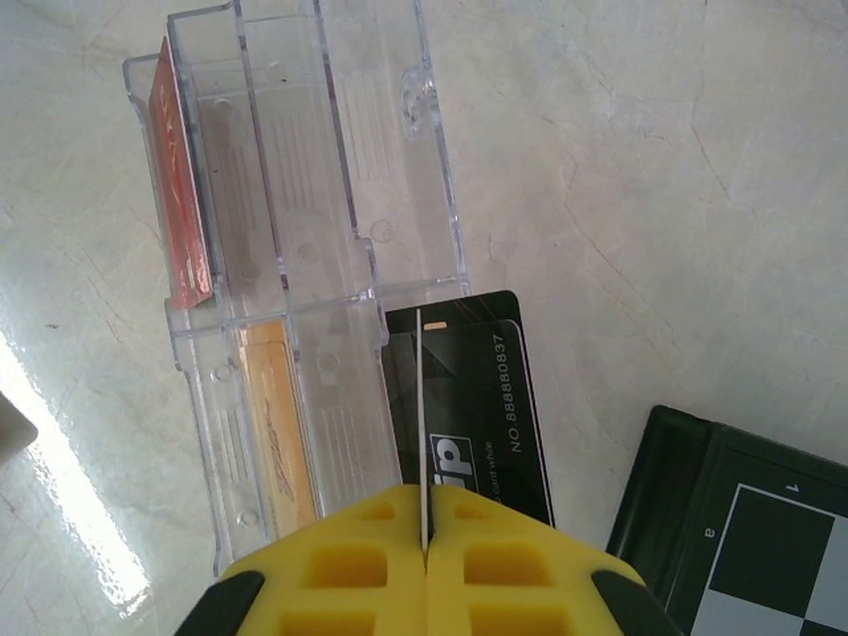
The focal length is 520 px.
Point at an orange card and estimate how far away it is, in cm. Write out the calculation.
Pixel: (272, 424)
Opposite edges: (254, 433), (299, 425)
Span in the image = sqrt((299 - 254)^2 + (433 - 425)^2) = 46 px
True span ≈ 1.9 cm
Depth = focal length * true span / span in the image = 520 * 1.9 / 46 = 21.5 cm
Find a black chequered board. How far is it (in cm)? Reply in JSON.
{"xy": [755, 530], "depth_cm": 19.1}
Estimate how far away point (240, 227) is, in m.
0.215
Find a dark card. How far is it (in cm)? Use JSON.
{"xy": [484, 384], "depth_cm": 12.0}
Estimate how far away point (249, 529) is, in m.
0.216
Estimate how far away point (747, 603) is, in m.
0.191
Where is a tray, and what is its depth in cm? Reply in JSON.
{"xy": [318, 172], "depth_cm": 21.8}
